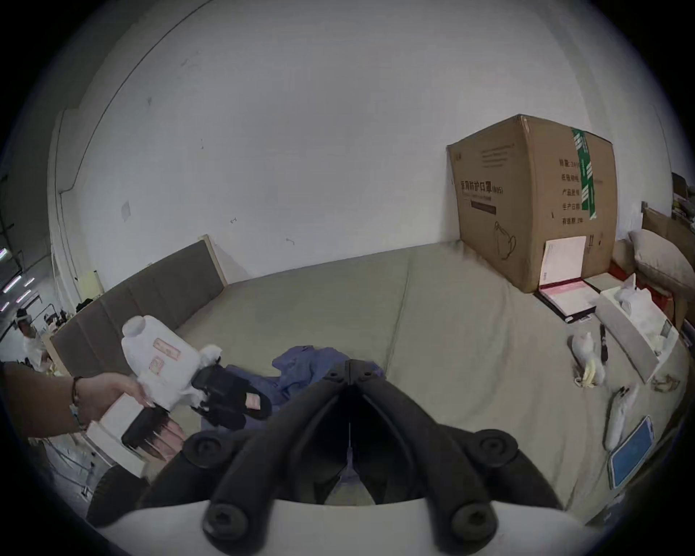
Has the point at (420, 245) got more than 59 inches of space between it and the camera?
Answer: No
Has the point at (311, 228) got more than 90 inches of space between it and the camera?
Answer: No
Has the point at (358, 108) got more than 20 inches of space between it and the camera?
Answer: Yes
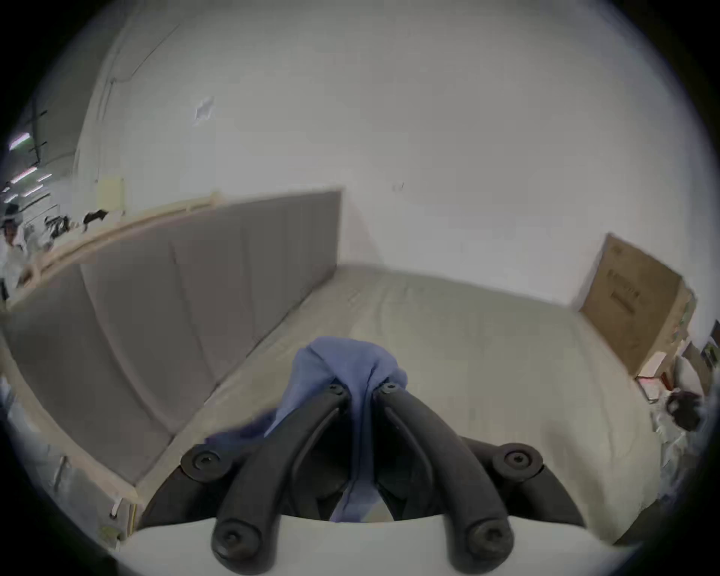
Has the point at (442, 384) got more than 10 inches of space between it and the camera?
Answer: Yes
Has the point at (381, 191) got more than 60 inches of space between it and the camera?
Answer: No
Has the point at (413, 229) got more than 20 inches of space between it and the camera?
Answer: Yes
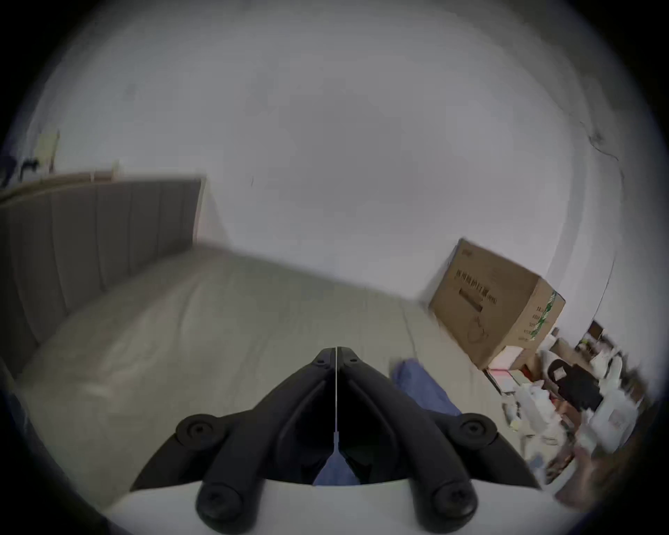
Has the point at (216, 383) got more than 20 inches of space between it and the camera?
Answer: No
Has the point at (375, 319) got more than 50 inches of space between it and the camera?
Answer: No
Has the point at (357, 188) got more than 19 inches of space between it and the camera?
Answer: Yes
